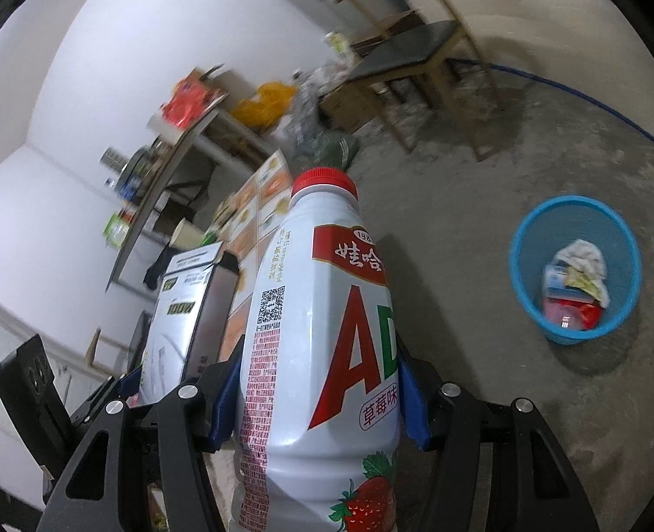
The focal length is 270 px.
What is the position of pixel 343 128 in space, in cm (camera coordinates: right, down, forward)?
(10.2, -80.7, 142.9)

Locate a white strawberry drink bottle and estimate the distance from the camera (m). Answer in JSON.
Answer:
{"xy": [320, 356], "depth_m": 0.077}

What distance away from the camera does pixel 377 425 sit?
0.073 meters

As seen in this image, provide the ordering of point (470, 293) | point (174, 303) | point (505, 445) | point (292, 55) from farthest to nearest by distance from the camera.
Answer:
point (292, 55)
point (470, 293)
point (174, 303)
point (505, 445)

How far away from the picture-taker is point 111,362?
1369 millimetres

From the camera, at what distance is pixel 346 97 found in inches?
51.18

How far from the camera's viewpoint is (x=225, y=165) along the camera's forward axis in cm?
100.1

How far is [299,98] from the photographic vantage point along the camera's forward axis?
50.75 inches

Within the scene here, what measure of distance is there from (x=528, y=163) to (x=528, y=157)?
2.8 centimetres

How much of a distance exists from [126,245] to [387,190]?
4.346 feet

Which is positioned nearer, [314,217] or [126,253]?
[314,217]

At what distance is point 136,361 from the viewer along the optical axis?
1179mm

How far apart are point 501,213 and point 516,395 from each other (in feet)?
1.551

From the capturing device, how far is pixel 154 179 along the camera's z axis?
2.969 feet

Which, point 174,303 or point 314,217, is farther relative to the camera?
point 174,303

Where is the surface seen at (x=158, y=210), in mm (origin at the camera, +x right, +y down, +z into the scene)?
(-1354, -464, 1828)

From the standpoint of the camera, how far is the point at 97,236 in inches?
69.95

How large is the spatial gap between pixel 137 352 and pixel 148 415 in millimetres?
1571
